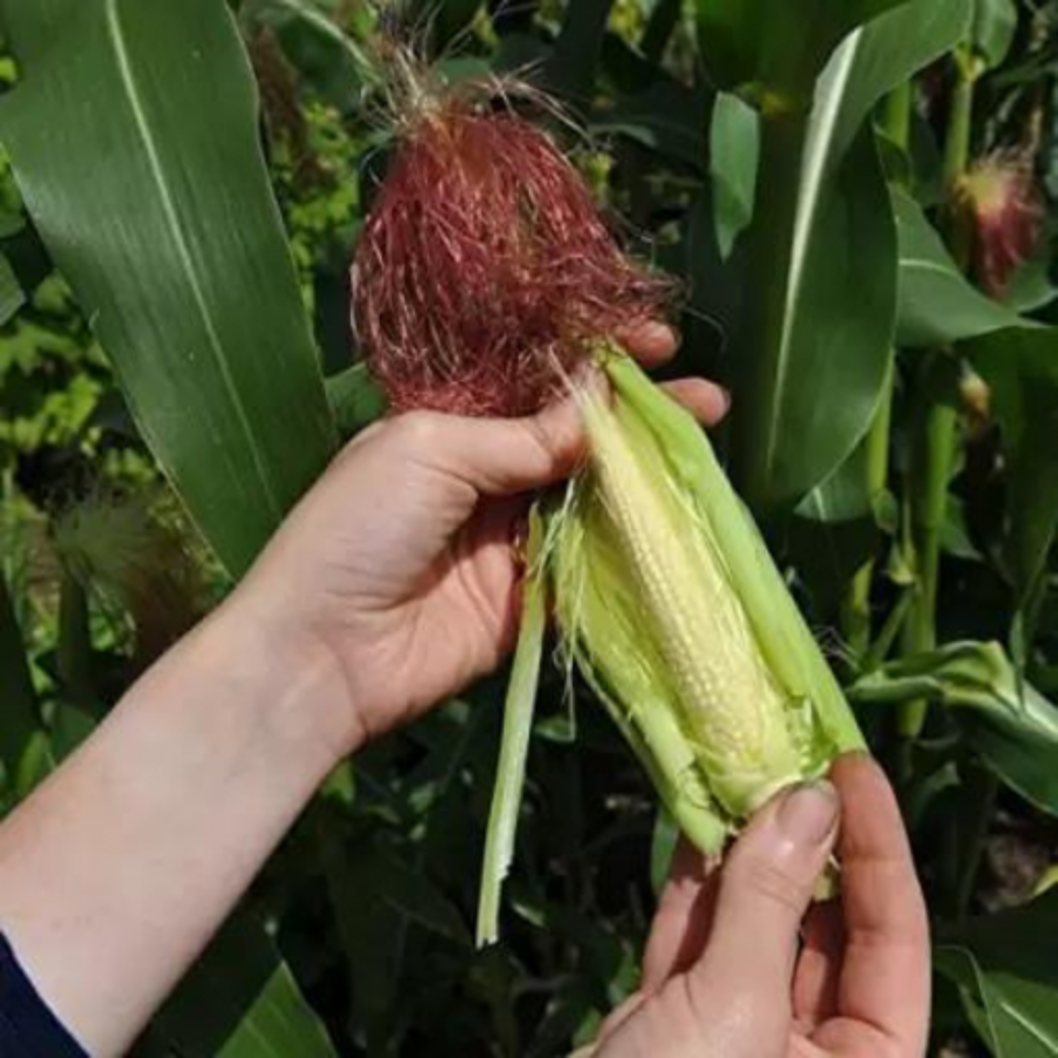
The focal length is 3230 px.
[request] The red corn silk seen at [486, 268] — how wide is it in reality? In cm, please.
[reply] 9.2 cm
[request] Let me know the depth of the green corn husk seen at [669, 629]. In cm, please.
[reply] 99.5 cm
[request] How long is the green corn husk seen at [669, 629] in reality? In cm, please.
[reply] 15.8 cm
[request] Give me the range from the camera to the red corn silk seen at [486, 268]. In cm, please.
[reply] 98.8 cm
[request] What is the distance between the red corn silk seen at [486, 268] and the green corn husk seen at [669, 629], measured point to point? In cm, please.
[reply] 12.4 cm
